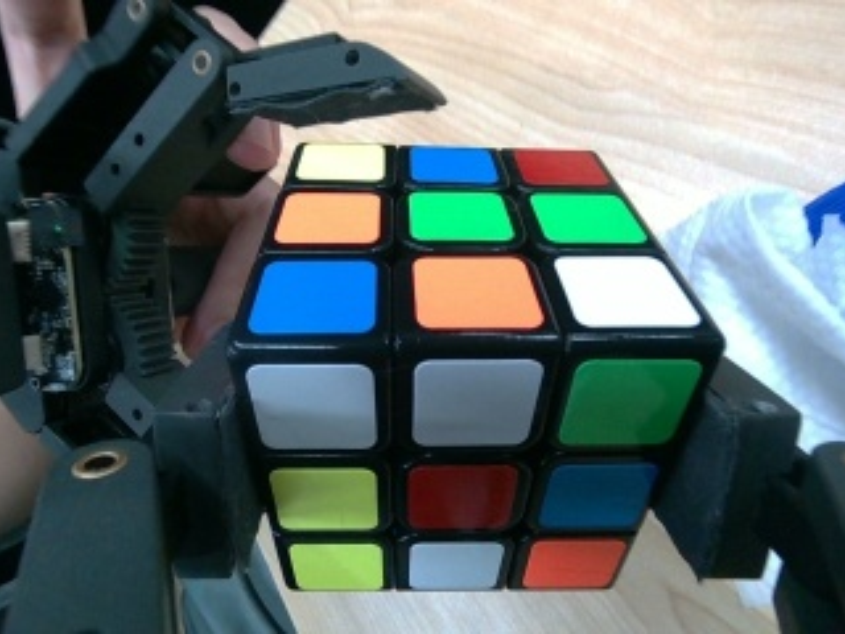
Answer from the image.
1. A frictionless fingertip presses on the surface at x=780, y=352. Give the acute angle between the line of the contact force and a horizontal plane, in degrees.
63 degrees
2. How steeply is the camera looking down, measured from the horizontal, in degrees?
49 degrees
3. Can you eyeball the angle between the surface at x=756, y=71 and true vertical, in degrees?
90 degrees
